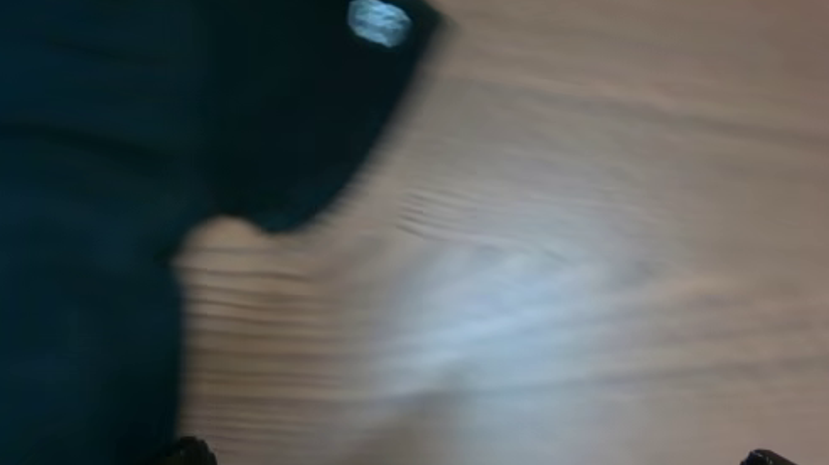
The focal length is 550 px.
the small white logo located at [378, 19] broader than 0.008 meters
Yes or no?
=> Yes.
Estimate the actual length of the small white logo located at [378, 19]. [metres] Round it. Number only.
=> 0.03
